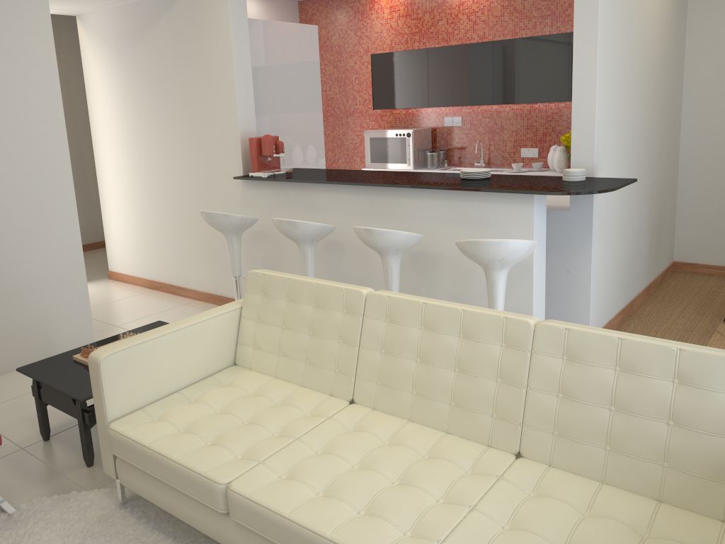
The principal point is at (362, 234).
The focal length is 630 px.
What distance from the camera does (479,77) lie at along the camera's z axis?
6751 millimetres

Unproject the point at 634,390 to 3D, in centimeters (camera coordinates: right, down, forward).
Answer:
(90, 52, 208)

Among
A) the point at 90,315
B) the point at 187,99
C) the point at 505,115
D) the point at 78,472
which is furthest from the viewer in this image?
the point at 505,115

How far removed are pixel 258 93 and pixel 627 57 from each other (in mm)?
3000

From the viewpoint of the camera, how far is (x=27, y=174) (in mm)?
4419

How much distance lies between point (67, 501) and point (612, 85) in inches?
158

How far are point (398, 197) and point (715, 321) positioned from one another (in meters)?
2.67

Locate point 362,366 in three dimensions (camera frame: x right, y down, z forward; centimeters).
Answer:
(0, 58, 275)

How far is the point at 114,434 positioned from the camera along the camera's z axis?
8.68 feet

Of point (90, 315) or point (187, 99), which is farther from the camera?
point (187, 99)

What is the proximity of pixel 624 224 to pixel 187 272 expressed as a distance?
3.89 metres

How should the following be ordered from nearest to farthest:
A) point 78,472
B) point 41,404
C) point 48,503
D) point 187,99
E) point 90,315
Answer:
1. point 48,503
2. point 78,472
3. point 41,404
4. point 90,315
5. point 187,99

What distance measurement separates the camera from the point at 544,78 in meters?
6.32

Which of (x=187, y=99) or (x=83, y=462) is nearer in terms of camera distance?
(x=83, y=462)

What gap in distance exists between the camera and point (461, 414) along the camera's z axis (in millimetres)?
2448

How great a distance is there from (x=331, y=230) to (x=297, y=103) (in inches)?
79.8

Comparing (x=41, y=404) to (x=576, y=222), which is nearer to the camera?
(x=41, y=404)

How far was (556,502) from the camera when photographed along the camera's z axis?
79.9 inches

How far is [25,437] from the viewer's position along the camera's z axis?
351 centimetres

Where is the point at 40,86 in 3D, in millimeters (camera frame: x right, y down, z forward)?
(-2279, -1047, 4429)

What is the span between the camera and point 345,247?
4.70m

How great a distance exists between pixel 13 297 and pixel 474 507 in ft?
12.2

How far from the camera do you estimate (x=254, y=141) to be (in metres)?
5.02
